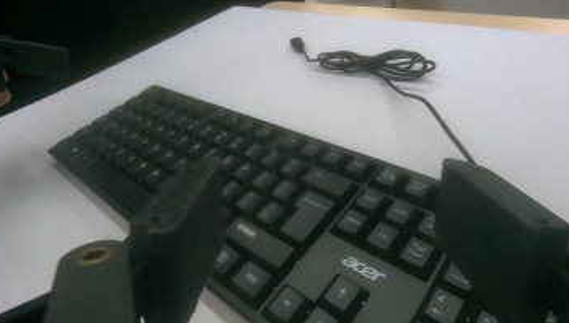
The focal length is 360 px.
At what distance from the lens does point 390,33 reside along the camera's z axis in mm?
432

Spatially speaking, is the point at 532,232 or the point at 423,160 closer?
the point at 532,232

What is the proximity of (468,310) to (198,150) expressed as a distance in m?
0.210

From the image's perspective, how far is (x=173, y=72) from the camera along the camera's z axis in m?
0.470

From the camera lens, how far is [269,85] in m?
0.391

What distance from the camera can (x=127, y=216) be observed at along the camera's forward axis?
0.252 m

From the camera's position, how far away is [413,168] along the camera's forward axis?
247 millimetres

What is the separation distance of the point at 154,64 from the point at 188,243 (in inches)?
19.32

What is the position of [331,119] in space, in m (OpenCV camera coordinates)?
(0.043, -0.037, 0.315)

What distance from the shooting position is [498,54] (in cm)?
34.1

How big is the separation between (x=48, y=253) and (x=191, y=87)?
23.3cm

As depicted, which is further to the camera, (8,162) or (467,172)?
(8,162)

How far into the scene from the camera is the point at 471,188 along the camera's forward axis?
0.081 metres

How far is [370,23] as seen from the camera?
1.537ft

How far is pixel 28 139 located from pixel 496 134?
18.26 inches

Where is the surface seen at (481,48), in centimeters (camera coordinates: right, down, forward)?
(20.5, -11.8, 35.7)

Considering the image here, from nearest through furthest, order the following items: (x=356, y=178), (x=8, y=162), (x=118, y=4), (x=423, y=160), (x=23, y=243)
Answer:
(x=356, y=178), (x=423, y=160), (x=23, y=243), (x=8, y=162), (x=118, y=4)

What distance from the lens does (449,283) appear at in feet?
0.526

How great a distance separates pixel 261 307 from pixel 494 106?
0.240 meters

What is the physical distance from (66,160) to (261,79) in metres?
0.211

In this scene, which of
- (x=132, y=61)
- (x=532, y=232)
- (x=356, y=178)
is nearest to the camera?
(x=532, y=232)

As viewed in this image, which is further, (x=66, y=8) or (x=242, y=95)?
(x=66, y=8)

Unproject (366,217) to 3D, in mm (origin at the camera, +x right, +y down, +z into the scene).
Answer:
(46, 32, 198)
